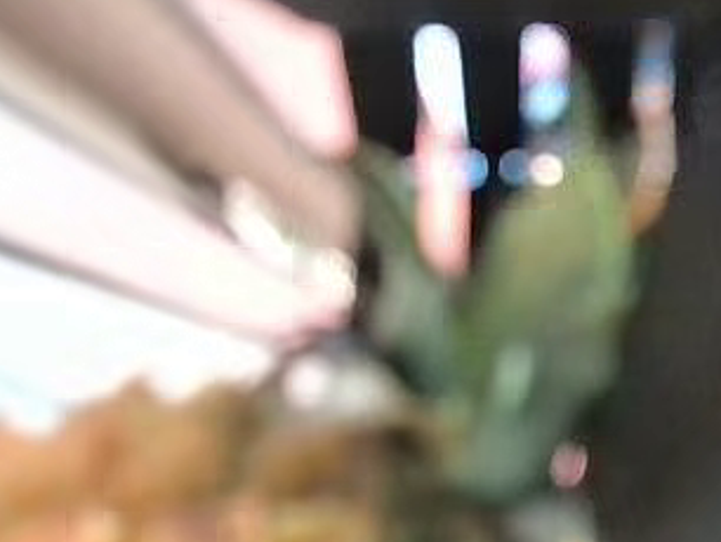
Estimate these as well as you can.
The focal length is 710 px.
(1) What's the camera's distance to the spot at pixel <632, 321> (cm)? Reply in plain English.
Solution: It's 8.2 centimeters away.
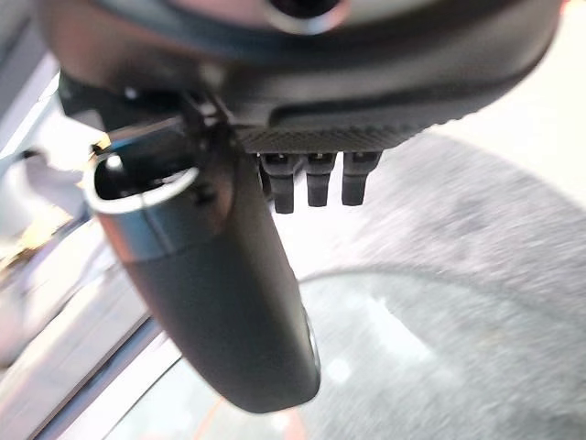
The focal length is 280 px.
(2) What's the camera's distance to the spot at pixel <430, 371> (cm)? Reply in plain English.
Solution: It's 10.7 centimeters away.
